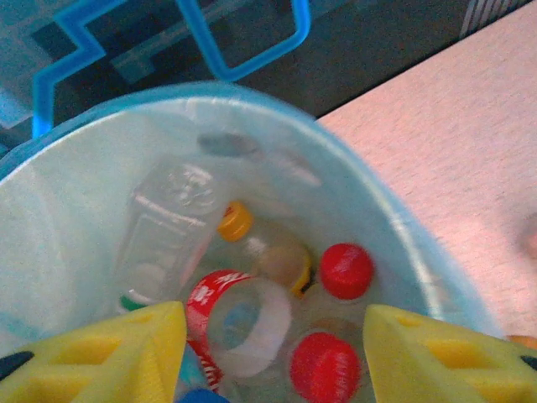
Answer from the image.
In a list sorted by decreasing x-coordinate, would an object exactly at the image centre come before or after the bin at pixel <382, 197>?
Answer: after
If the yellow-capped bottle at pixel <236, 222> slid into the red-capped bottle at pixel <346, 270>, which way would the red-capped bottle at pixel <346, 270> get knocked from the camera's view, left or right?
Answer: right
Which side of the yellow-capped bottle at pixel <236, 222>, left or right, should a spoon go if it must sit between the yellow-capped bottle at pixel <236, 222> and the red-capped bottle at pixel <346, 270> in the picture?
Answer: right
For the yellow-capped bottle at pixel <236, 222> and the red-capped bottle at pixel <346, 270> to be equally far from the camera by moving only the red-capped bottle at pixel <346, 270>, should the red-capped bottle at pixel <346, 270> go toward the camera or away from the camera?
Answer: away from the camera
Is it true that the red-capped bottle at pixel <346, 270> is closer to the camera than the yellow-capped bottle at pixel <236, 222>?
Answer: yes
